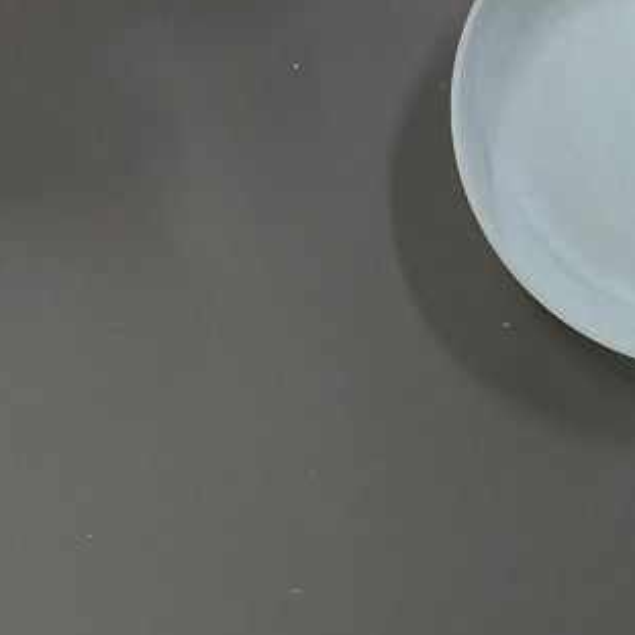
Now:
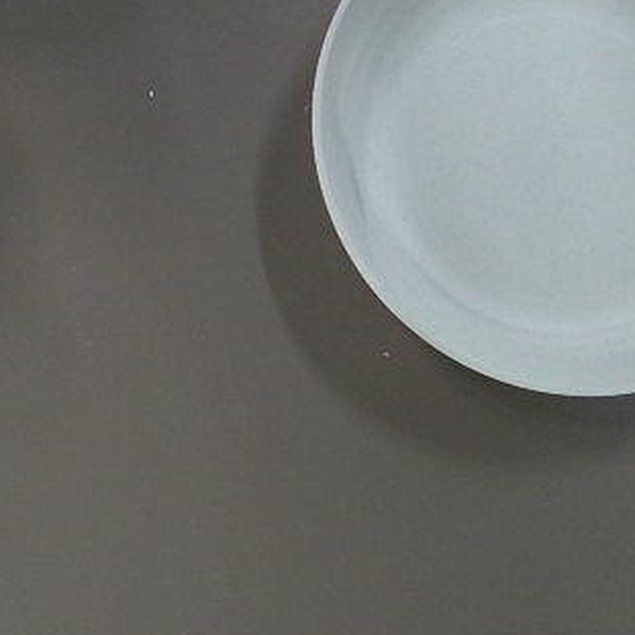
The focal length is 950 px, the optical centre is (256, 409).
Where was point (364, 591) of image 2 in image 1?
[474, 548]
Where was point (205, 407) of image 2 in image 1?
[331, 364]
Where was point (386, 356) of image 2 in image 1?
[508, 325]
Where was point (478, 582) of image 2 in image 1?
[586, 548]
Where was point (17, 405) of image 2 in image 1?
[156, 352]
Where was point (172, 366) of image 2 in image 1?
[302, 324]
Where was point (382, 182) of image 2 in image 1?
[513, 159]
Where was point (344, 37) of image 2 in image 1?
[485, 17]
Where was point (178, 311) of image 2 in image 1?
[310, 272]
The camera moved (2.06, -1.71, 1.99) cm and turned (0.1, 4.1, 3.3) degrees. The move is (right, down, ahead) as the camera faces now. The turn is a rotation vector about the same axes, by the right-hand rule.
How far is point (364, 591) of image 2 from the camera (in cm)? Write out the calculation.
Same point in image 1: (474, 548)
Lens distortion: small
With the camera's turn undone = (474, 548) rotated by (-0.1, -4.1, -3.3) degrees = (411, 537)
Shift in y = 537 - 591 = -54 px
Pixels from centre = 537 - 409 = 128 px
Depth = (focal length · move down - pixels from centre · move ahead) / shift = (950 · (-1.71) - 128 · 1.99) / (-54) = (-1624.5 - 254.72) / (-54) = -1879.22 / (-54) = 34.8 cm
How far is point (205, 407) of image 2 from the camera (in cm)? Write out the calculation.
Same point in image 1: (331, 364)
Lens distortion: small
With the camera's turn undone = (331, 364) rotated by (-0.1, -4.1, -3.3) degrees = (260, 364)
Shift in x = 260 - 205 = 55 px
Pixels from centre = 260 - 256 = 4 px
Depth = (focal length · move right - pixels from centre · move ahead) / shift = (950 · 2.06 - 4 · 1.99) / 55 = (1957 - 7.96) / 55 = 1949.04 / 55 = 35.4 cm
